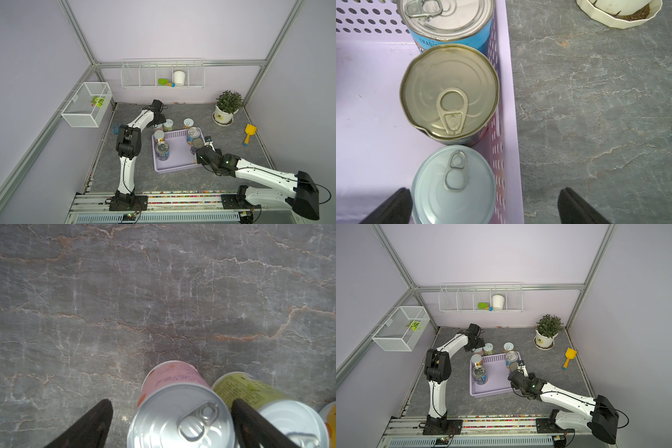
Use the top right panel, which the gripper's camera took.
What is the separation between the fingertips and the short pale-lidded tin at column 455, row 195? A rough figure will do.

5 cm

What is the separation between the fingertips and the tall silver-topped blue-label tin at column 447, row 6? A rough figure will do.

15 cm

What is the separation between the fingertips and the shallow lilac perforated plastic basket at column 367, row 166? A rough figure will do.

18 cm

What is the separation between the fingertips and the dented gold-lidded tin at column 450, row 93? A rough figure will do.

7 cm

